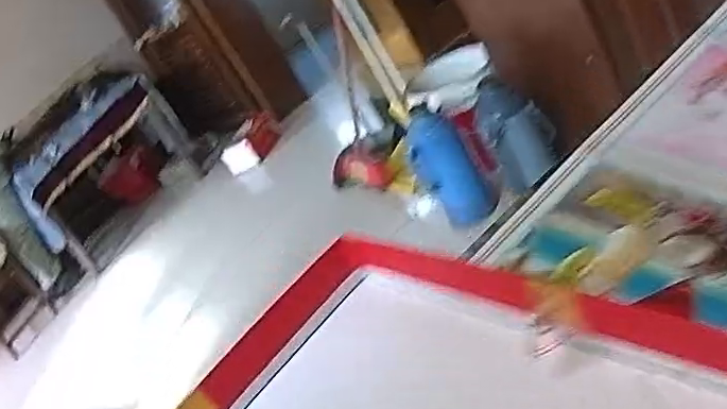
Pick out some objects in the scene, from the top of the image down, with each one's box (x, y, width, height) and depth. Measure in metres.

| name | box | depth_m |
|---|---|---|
| blue plastic jug | [474, 79, 84, 114] | 1.647 |
| blue plastic jug | [406, 107, 90, 120] | 1.726 |
| red bucket | [99, 146, 61, 58] | 3.607 |

